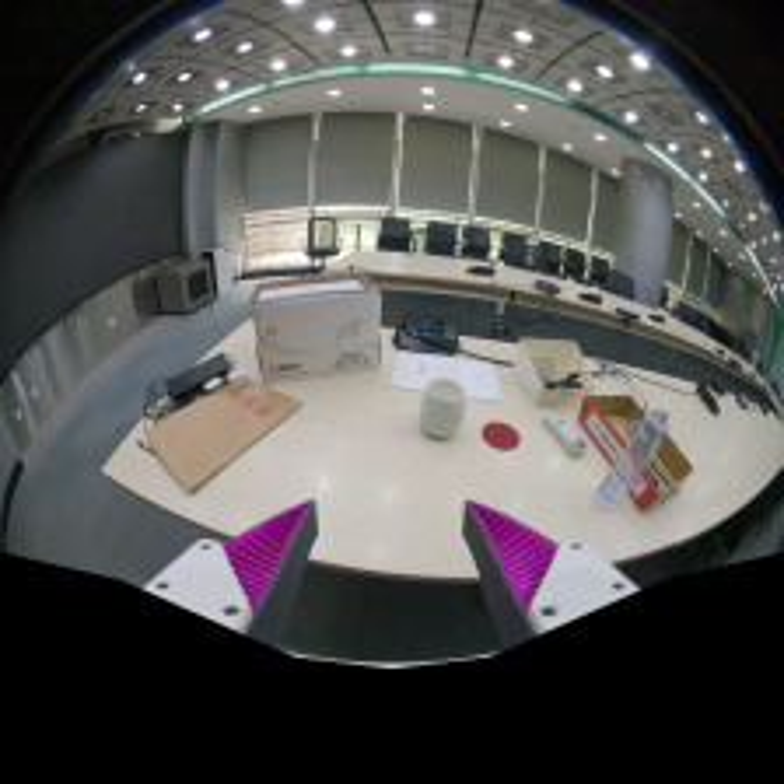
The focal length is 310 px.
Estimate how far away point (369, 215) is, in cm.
459.6
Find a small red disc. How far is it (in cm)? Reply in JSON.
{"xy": [502, 439], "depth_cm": 63.9}
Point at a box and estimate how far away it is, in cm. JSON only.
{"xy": [544, 362], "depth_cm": 80.1}
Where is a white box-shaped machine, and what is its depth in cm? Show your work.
Pixel: (316, 334)
Endpoints: (257, 335), (379, 319)
Size in pixels = √((379 − 257)² + (335 − 319)²) = 123 px
True size ≈ 30.3 cm
Depth = focal length × true size ÷ size in pixels = 310 × 30.3 ÷ 123 = 76.4 cm
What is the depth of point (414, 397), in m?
0.750
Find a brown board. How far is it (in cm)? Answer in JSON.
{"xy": [218, 432], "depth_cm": 58.5}
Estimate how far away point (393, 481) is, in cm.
53.4
